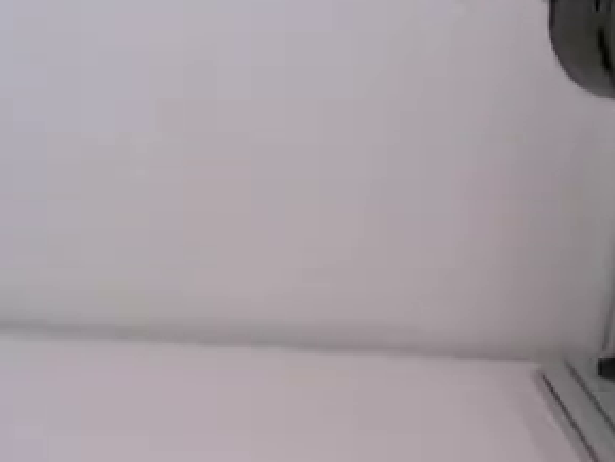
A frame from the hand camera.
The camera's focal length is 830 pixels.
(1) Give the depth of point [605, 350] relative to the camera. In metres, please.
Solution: That's 0.868 metres.
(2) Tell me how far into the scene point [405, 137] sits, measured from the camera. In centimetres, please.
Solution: I'd say 85.2 centimetres.
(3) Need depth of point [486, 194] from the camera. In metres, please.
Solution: That's 0.864 metres.
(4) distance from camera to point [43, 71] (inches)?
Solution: Point [43, 71] sits about 33.3 inches away.
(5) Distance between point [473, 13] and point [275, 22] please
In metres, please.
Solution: Straight line: 0.188 metres.
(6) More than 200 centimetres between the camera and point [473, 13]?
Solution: nope
